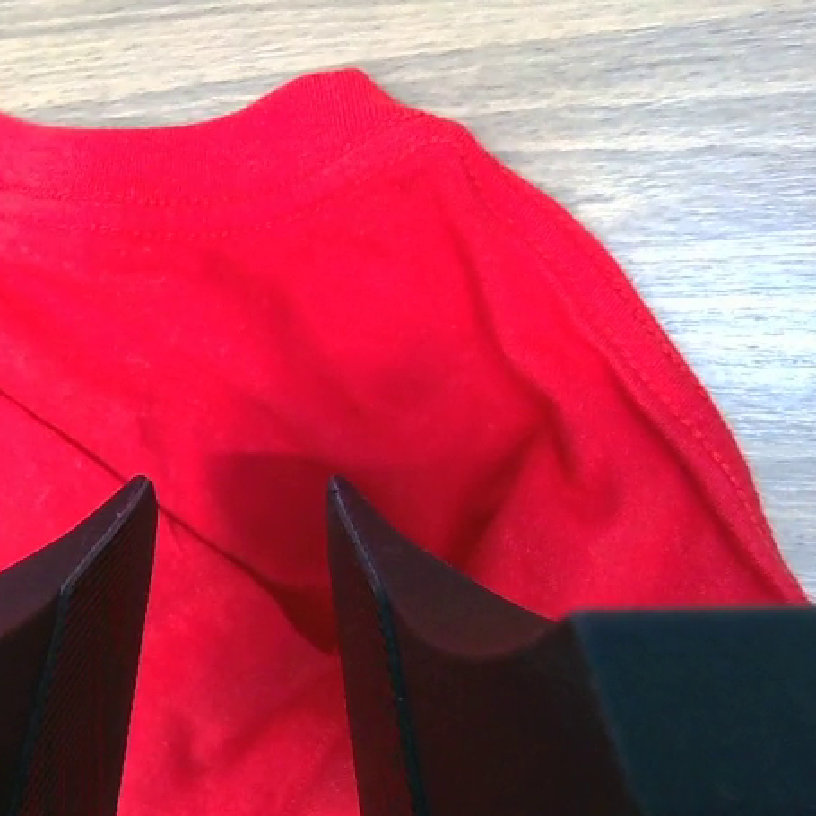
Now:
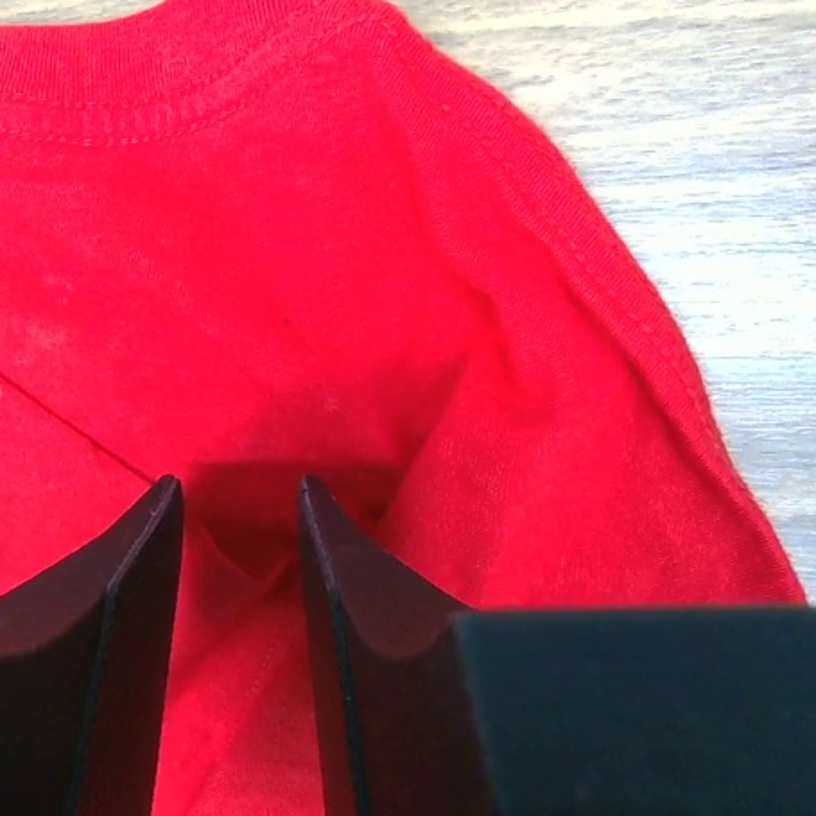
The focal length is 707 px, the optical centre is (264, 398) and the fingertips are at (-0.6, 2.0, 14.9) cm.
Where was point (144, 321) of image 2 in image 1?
[219, 403]
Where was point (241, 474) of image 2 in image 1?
[309, 550]
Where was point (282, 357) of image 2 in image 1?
[349, 442]
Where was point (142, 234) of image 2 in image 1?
[220, 321]
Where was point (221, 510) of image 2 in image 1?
[290, 585]
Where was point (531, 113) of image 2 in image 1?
[593, 228]
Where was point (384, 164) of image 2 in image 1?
[452, 270]
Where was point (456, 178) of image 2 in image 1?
[518, 286]
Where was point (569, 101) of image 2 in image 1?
[630, 218]
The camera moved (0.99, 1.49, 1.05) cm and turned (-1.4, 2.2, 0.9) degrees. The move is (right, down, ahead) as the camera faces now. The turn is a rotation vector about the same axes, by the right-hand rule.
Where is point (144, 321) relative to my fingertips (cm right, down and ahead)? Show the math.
Same point in image 1: (219, 403)
Lens distortion: small
Corrected for the turn = (219, 403) rotated by (1.4, -2.2, -0.9) degrees = (192, 387)
Parallax in y = 387 - 321 = 66 px
Pixels from centre = 387 - 398 = -11 px
Depth = (focal length × move down - pixels from centre × move ahead) / parallax = (707 × 1.49 - (-11) × 1.05) / 66 = (1053.43 - (-11.55)) / 66 = 1064.98 / 66 = 16.1 cm
Right of the camera = (x - centre x) × depth / focal length = (144 - 264) × 16.1 / 707 = -2.7 cm
Down from the camera = (y - centre y) × depth / focal length = (321 - 398) × 16.1 / 707 = -1.8 cm
From the fingertips = (right, down, depth) - fingertips = (-2.7, -1.8, 16.1) - (-0.6, 2.0, 14.9) = (-2.1, -3.8, 1.2) cm
If I closed now, would that point be between the fingertips? no
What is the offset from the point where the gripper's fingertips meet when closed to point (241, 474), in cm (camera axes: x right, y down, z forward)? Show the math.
Same point in image 1: (309, 550)
Lens distortion: small
Corrected for the turn = (309, 550) rotated by (1.4, -2.2, -0.9) degrees = (284, 531)
Parallax in y = 531 - 474 = 57 px
Pixels from centre = 531 - 398 = 133 px
Depth = (focal length × move down - pixels from centre × move ahead) / parallax = (707 × 1.49 - 133 × 1.05) / 57 = (1053.43 - 139.65) / 57 = 913.78 / 57 = 16.0 cm
Right of the camera = (x - centre x) × depth / focal length = (241 - 264) × 16.0 / 707 = -0.5 cm
Down from the camera = (y - centre y) × depth / focal length = (474 - 398) × 16.0 / 707 = 1.7 cm
From the fingertips = (right, down, depth) - fingertips = (-0.5, 1.7, 16.0) - (-0.6, 2.0, 14.9) = (0.1, -0.3, 1.1) cm
If I closed now, would that point be between the fingertips? maybe
